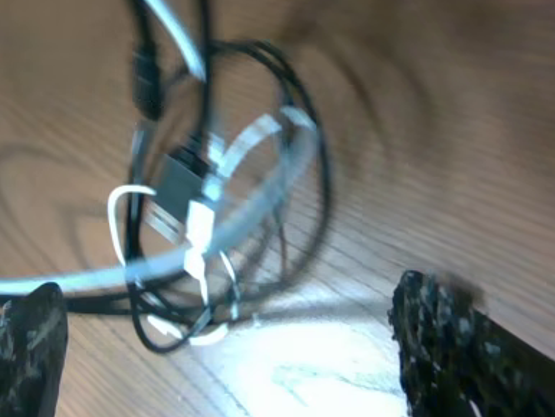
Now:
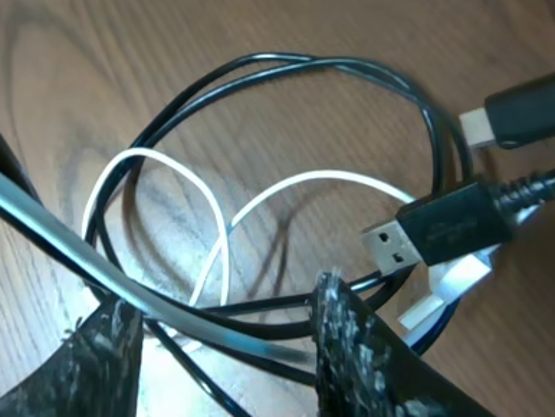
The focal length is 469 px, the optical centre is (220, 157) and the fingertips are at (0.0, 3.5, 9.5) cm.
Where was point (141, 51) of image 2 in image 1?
[76, 129]
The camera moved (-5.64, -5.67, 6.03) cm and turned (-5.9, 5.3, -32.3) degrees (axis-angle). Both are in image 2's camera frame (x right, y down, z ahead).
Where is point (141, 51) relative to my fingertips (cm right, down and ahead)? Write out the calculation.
In image 1: (76, 129)
Lens distortion: small
Corrected for the turn = (76, 129) rotated by (5.9, -5.3, 32.3) degrees = (79, -8)
Parallax in x = 79 - 141 = -62 px
Pixels from centre = 79 - 220 = -141 px
Depth = (focal length · move right - pixels from centre · move ahead) / parallax = (469 · (-5.64) - (-141) · 6.03) / (-62) = (-2645.16 - (-850.23)) / (-62) = -1794.93 / (-62) = 29.0 cm
Right of the camera = (x - centre x) · depth / focal length = (141 - 220) · 29.0 / 469 = -4.9 cm
Down from the camera = (y - centre y) · depth / focal length = (51 - 157) · 29.0 / 469 = -6.6 cm
From the fingertips = (right, down, depth) - fingertips = (-4.9, -6.6, 29.0) - (0.0, 3.5, 9.5) = (-4.9, -10.1, 19.5) cm
Between the fingers? no
